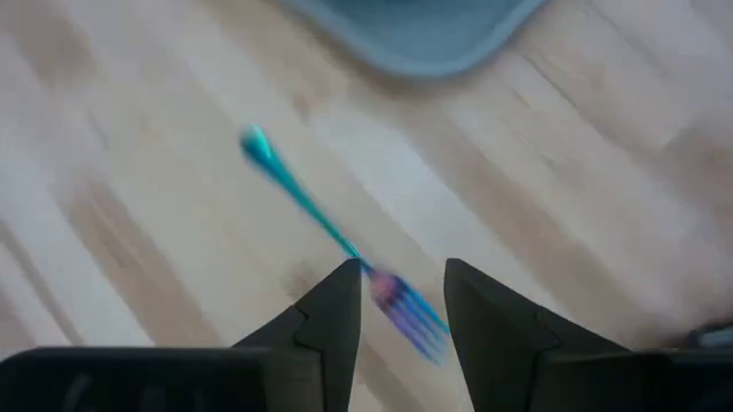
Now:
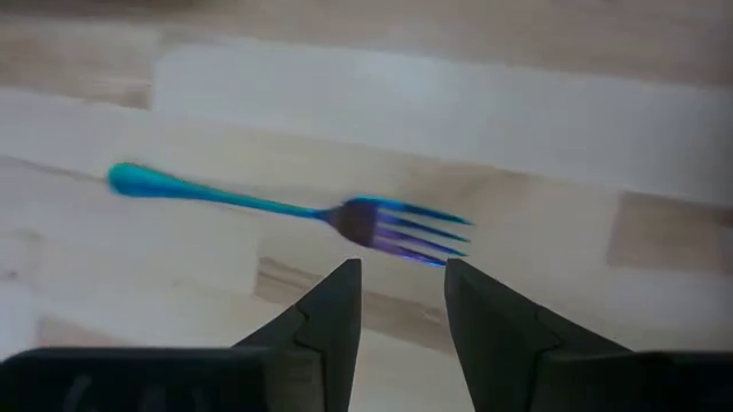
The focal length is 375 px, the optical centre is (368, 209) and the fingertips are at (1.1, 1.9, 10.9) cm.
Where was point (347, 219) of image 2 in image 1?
[383, 288]
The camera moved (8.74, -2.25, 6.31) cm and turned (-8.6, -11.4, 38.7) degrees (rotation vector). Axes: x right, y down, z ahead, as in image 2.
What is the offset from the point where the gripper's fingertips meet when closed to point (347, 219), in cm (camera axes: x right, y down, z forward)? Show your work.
Match in image 1: (383, 288)
Lens distortion: small
Corrected for the turn = (383, 288) rotated by (8.6, 11.4, -38.7) degrees = (482, 185)
Shift in x = 482 - 347 = 135 px
Pixels from centre = 482 - 368 = 114 px
Depth = (focal length * move right - pixels from centre * move ahead) / shift = (375 * 8.74 - 114 * 6.31) / 135 = (3277.5 - 719.34) / 135 = 2558.16 / 135 = 18.9 cm
Right of the camera = (x - centre x) * depth / focal length = (347 - 368) * 18.9 / 375 = -1.1 cm
Down from the camera = (y - centre y) * depth / focal length = (219 - 209) * 18.9 / 375 = 0.5 cm
Offset = (right, down, depth) - fingertips = (-1.1, 0.5, 18.9) - (1.1, 1.9, 10.9) = (-2.2, -1.4, 8.0) cm
Would closing now pinch that exact spot? no
